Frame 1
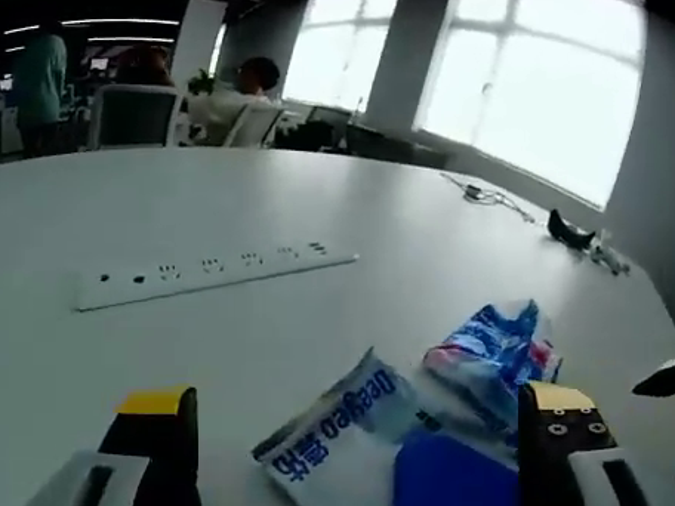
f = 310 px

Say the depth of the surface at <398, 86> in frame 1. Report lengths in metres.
2.57 metres.
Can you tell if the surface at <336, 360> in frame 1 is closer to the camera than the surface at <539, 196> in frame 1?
Yes.
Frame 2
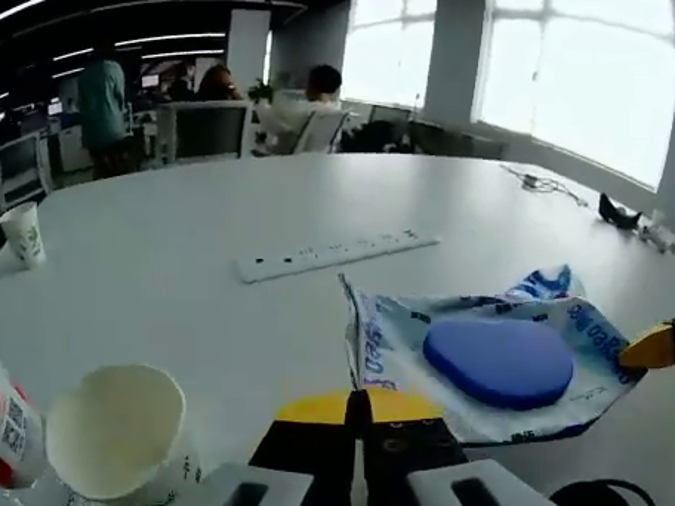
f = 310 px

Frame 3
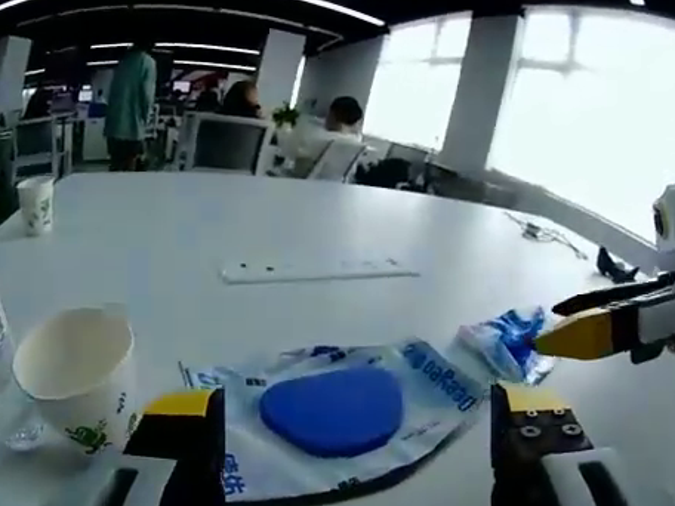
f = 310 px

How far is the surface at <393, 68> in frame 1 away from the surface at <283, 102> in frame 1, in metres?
1.70 metres.
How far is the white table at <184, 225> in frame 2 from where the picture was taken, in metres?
0.43 metres.
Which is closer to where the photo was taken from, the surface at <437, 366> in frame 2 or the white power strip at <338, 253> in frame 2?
The surface at <437, 366> in frame 2.
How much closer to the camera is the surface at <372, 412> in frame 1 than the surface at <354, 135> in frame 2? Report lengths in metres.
2.42 metres.
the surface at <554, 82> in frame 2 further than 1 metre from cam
Yes.
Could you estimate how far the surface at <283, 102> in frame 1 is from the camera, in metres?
3.74 metres.
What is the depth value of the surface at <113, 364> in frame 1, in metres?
0.15 metres.
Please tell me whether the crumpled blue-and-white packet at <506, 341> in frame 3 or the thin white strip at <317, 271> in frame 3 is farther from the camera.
The thin white strip.
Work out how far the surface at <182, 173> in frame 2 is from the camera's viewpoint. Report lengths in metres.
0.68 metres.
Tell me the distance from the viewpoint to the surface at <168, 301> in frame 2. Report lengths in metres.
0.28 metres.
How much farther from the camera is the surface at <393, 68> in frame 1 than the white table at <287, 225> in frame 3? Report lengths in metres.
2.04 metres.
